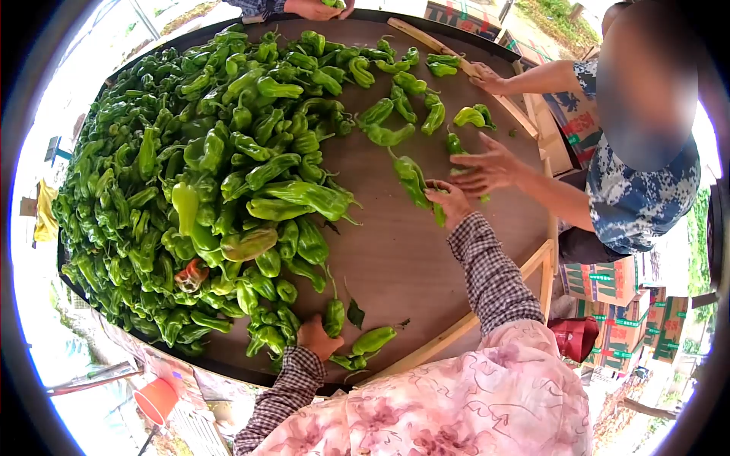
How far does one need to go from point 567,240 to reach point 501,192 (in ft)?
2.005

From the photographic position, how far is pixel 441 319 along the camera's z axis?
0.516m

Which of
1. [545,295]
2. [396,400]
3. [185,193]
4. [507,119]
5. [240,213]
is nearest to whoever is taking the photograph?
[396,400]

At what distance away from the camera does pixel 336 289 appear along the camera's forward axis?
48.8 cm

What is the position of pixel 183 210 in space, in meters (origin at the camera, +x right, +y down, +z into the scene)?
(-0.325, -0.046, 0.314)

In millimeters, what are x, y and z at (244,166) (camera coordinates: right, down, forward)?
(-239, -134, 390)

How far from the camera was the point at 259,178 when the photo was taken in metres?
0.372

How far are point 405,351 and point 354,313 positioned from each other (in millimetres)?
155

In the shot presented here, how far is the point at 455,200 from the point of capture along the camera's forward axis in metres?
0.428

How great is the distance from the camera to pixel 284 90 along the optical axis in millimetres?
409

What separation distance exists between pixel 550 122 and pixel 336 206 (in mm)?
1144

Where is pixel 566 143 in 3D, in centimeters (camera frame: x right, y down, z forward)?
(98.7, -46.5, 78.4)

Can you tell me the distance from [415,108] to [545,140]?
75.5 centimetres

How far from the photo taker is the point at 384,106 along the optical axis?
48.9 centimetres

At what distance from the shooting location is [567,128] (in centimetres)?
75.1

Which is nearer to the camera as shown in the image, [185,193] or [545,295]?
[185,193]

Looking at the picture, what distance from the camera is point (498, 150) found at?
0.444 meters

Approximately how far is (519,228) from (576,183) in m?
0.529

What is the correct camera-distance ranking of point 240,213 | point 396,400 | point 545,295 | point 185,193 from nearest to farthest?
point 396,400 → point 185,193 → point 240,213 → point 545,295

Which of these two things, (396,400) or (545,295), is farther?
(545,295)

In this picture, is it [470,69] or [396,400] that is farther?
[470,69]

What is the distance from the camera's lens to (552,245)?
1.745 feet

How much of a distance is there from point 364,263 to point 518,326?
33.7 centimetres
